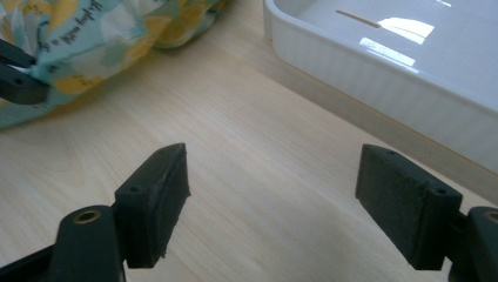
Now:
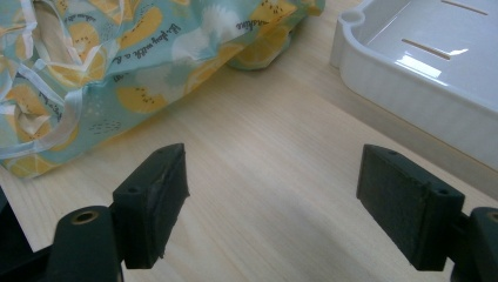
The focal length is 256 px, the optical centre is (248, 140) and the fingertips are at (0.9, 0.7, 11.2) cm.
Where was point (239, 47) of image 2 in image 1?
[164, 19]
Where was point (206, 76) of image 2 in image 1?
[142, 52]
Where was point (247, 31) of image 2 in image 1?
[164, 2]
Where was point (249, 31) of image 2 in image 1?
[167, 1]
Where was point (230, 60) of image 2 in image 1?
[162, 33]
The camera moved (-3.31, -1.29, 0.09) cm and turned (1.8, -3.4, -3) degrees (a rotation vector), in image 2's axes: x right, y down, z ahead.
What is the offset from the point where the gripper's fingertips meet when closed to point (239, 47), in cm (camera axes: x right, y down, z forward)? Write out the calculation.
Match in image 1: (164, 19)
Lens distortion: small
Corrected for the turn = (164, 19) rotated by (-1.8, 3.4, 3) degrees = (188, 27)
Parallax in x = 188 - 239 = -51 px
Pixels from centre = 188 - 248 = -60 px
Depth = (focal length * move right - pixels from centre * move ahead) / parallax = (256 * (-3.31) - (-60) * 0.09) / (-51) = (-847.36 - (-5.4)) / (-51) = -841.96 / (-51) = 16.5 cm
Right of the camera = (x - centre x) * depth / focal length = (239 - 248) * 16.5 / 256 = -0.6 cm
Down from the camera = (y - centre y) * depth / focal length = (47 - 140) * 16.5 / 256 = -6.0 cm
From the fingertips = (right, down, depth) - fingertips = (-0.6, -6.0, 16.5) - (0.9, 0.7, 11.2) = (-1.5, -6.7, 5.3) cm
Would closing now pinch that exact spot? no
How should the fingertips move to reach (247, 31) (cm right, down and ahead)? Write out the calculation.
Match in image 1: (164, 2)
Lens distortion: small
Corrected for the turn = (164, 2) rotated by (-1.8, 3.4, 3) degrees = (189, 11)
Parallax in x = 189 - 247 = -58 px
Pixels from centre = 189 - 248 = -59 px
Depth = (focal length * move right - pixels from centre * move ahead) / parallax = (256 * (-3.31) - (-59) * 0.09) / (-58) = (-847.36 - (-5.31)) / (-58) = -842.05 / (-58) = 14.5 cm
Right of the camera = (x - centre x) * depth / focal length = (247 - 248) * 14.5 / 256 = -0.1 cm
Down from the camera = (y - centre y) * depth / focal length = (31 - 140) * 14.5 / 256 = -6.2 cm
From the fingertips = (right, down, depth) - fingertips = (-0.1, -6.2, 14.5) - (0.9, 0.7, 11.2) = (-1.0, -6.9, 3.3) cm
Would closing now pinch that exact spot? no
